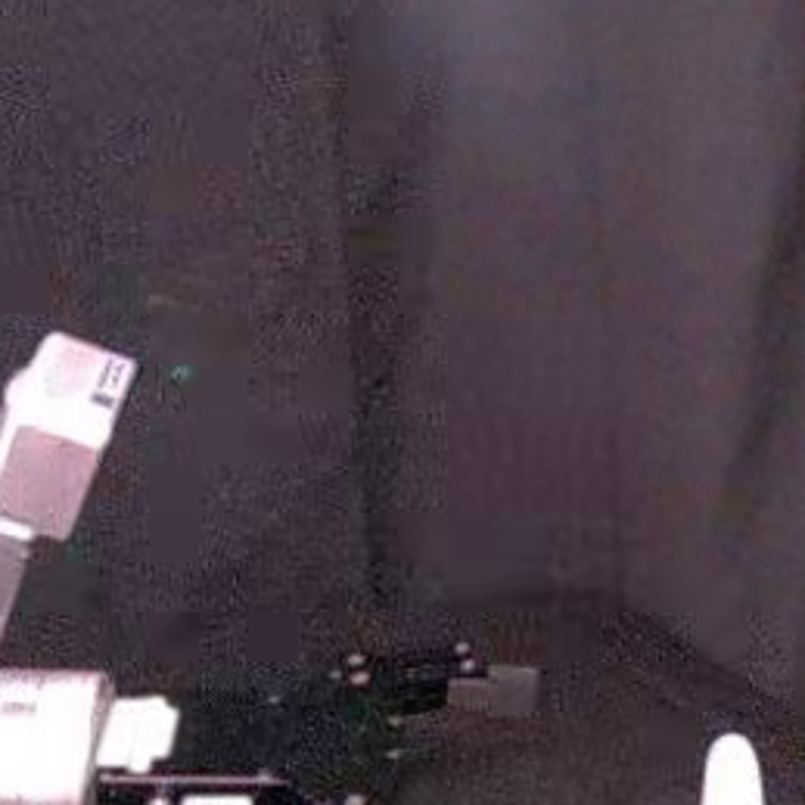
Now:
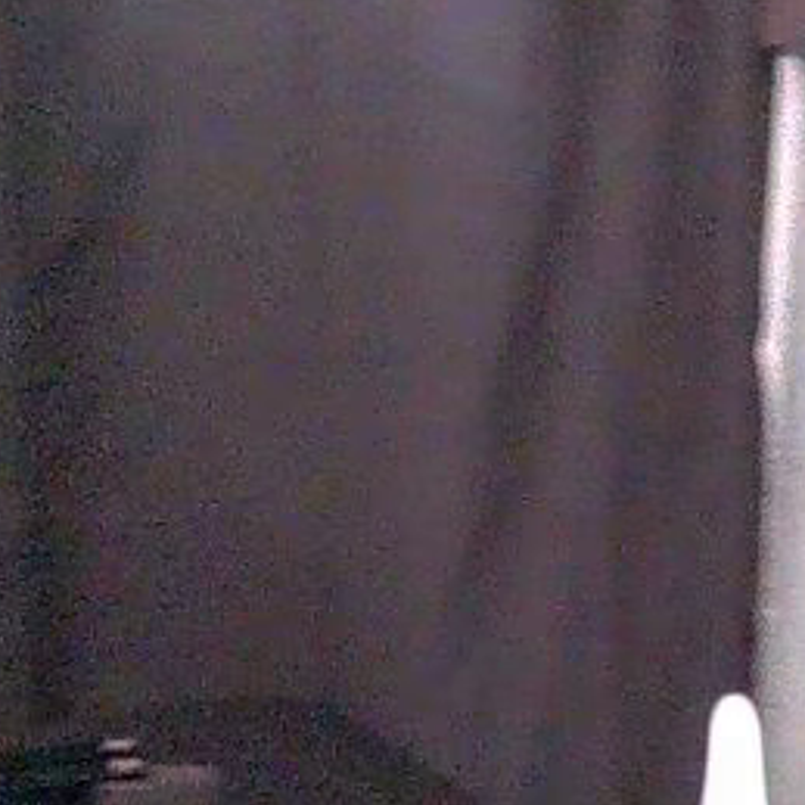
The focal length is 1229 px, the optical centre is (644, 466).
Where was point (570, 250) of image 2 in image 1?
out of view
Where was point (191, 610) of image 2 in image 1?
[490, 511]
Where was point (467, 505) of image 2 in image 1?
[735, 411]
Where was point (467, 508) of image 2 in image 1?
[735, 413]
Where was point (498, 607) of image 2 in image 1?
[765, 506]
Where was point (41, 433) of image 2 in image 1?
[361, 358]
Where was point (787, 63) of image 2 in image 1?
out of view
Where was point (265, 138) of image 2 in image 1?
[542, 76]
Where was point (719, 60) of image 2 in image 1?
out of view
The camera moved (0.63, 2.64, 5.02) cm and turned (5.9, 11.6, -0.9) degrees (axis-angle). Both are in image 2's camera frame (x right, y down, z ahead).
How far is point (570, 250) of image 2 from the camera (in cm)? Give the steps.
Same point in image 1: out of view, so can't triangulate
Depth by eye ≈ 86.5 cm
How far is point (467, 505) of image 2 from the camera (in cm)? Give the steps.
Same point in image 1: (735, 411)
Lens distortion: small
Without the rotation = (735, 411) rotated by (-5.9, -11.6, 0.9) degrees = (485, 538)
Parallax in y = 538 - 505 = 33 px
Pixels from centre = 538 - 466 = 72 px
Depth = (focal length · move down - pixels from centre · move ahead) / parallax = (1229 · 2.64 - 72 · 5.02) / 33 = (3244.56 - 361.44) / 33 = 2883.12 / 33 = 87.4 cm
